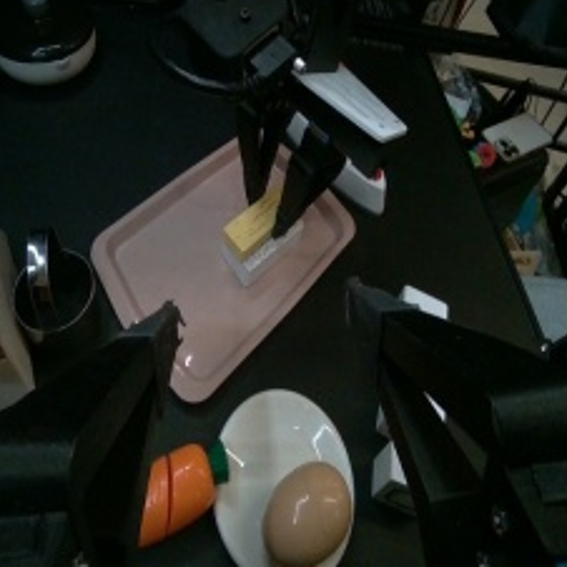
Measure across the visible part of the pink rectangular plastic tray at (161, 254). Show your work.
Real size ≈ 17.5 cm
Edges: (154, 193), (282, 321)
Size in the image = √((282 - 154)² + (321 - 193)²) = 181 px
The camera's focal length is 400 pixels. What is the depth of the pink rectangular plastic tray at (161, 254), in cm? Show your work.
Depth = focal length · real size / size in the image = 400 · 17.5 / 181 = 38.7 cm
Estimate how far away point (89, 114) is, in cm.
48.5
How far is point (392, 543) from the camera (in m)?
0.29
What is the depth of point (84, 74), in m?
0.52
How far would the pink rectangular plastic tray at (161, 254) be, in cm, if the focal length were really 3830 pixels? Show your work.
Depth = focal length · real size / size in the image = 3830 · 17.5 / 181 = 370.3 cm
